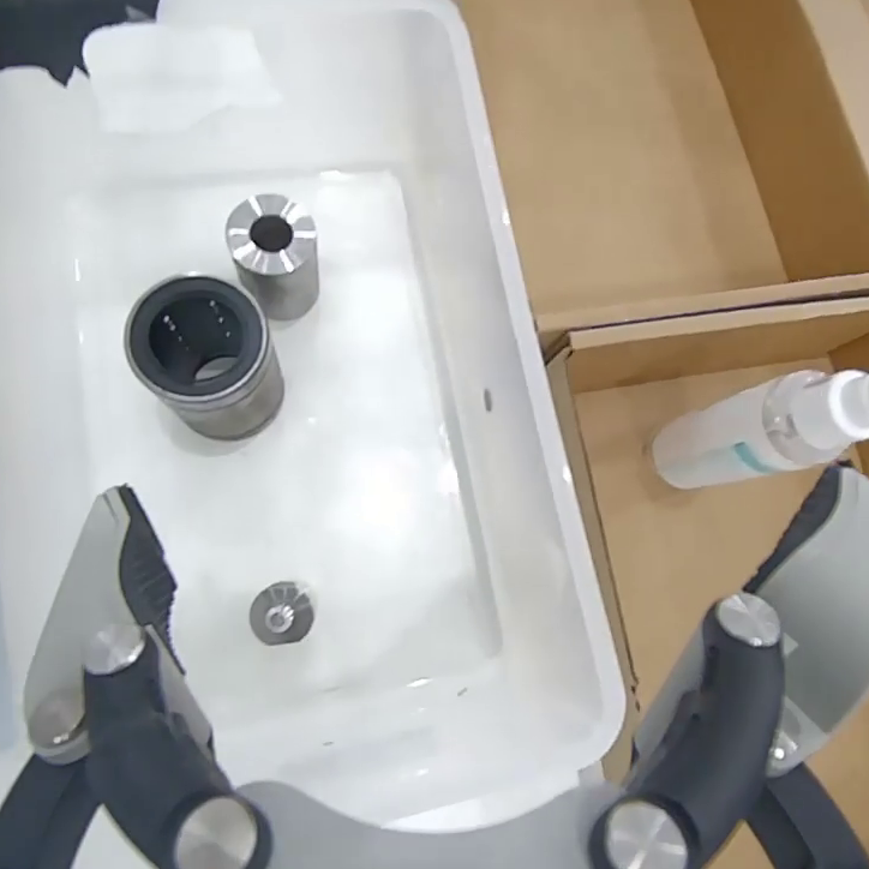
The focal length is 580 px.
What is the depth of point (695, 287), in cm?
33.5
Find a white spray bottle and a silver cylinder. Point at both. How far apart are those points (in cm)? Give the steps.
White spray bottle: pixel (791, 426), depth ~ 21.5 cm
Silver cylinder: pixel (273, 252), depth ~ 24.5 cm
Gap across the image ~ 22.1 cm
Depth gap = 24.5 - 21.5 = 3.0 cm
Distance = sqrt(gap across the image**2 + depth gap**2) = sqrt(22.1**2 + 3.0**2) = 22.3 cm
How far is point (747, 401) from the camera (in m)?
0.240
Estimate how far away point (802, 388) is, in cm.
21.4
